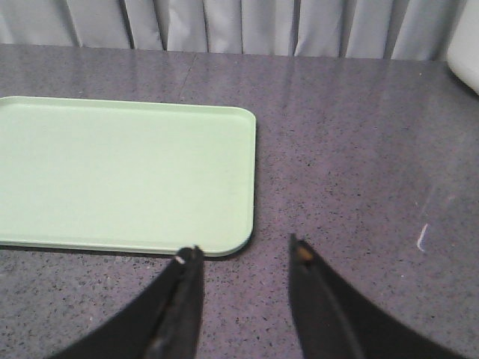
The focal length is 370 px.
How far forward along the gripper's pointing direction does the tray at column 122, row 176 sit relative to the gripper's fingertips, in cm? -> Depth-wise, along the approach, the tray lies in front of the fingers by 28.6 cm.
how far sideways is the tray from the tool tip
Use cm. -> The off-center distance of the tray from the gripper centerline is 13.3 cm to the left.
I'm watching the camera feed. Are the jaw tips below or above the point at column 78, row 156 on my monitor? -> In the photo, the jaw tips are below the point at column 78, row 156.
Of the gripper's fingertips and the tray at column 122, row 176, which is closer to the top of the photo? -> The tray at column 122, row 176 is nearer the top of the photo than the gripper's fingertips.
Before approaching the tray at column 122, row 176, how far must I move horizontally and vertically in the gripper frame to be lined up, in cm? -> The alignment correction needed for the tray at column 122, row 176 in gripper coordinates is 13.3 cm to the left and 8.0 cm down.
